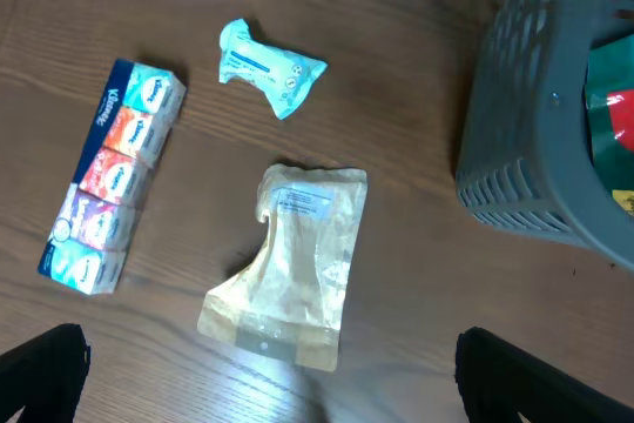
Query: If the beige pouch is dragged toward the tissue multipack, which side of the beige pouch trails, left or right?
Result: Right.
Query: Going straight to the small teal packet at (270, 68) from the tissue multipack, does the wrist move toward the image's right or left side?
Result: Right.
